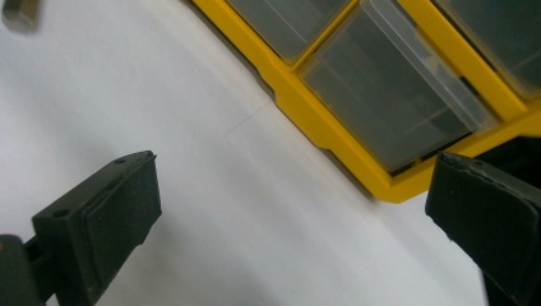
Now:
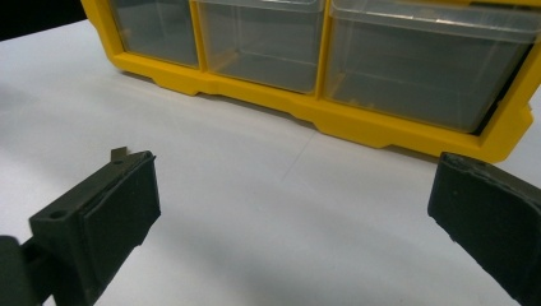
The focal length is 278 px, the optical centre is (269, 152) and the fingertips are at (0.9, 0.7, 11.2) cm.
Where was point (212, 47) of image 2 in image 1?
out of view
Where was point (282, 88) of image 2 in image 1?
[264, 40]
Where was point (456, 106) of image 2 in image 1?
[385, 143]
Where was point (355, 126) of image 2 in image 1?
[309, 117]
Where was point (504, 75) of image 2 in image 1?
[438, 144]
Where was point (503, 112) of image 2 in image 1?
[423, 171]
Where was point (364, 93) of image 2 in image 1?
[327, 90]
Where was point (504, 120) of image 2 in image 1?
[418, 177]
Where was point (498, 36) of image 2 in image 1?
[450, 103]
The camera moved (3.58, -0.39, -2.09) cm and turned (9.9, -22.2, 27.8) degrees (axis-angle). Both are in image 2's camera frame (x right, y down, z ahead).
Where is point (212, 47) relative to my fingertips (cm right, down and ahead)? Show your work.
Same point in image 1: out of view, so can't triangulate
Depth by eye ≈ 25.3 cm
Right of the camera = (x − centre x) × depth ÷ focal length = (212 − 269) × 25.3 ÷ 278 = -5.2 cm
Down from the camera = (y − centre y) × depth ÷ focal length = (47 − 152) × 25.3 ÷ 278 = -9.6 cm
Offset = (right, down, depth) − fingertips = (-5.2, -9.6, 25.3) − (0.9, 0.7, 11.2) = (-6.1, -10.3, 14.1) cm
If I closed now, would that point be between the fingertips? no
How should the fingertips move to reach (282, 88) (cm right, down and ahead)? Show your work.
Same point in image 1: (264, 40)
Lens distortion: small
With the camera's turn undone = (264, 40) rotated by (-9.9, 22.2, -27.8) degrees = (328, 78)
Parallax in x = 328 − 282 = 46 px
Pixels from centre = 328 − 269 = 59 px
Depth = (focal length × move right − pixels from centre × move ahead) ÷ parallax = (278 × 3.58 − 59 × (-2.09)) ÷ 46 = (995.24 − (-123.31)) ÷ 46 = 1118.55 ÷ 46 = 24.3 cm
Right of the camera = (x − centre x) × depth ÷ focal length = (282 − 269) × 24.3 ÷ 278 = 1.1 cm
Down from the camera = (y − centre y) × depth ÷ focal length = (88 − 152) × 24.3 ÷ 278 = -5.6 cm
Offset = (right, down, depth) − fingertips = (1.1, -5.6, 24.3) − (0.9, 0.7, 11.2) = (0.2, -6.3, 13.1) cm
If I closed now, would that point be between the fingertips? no
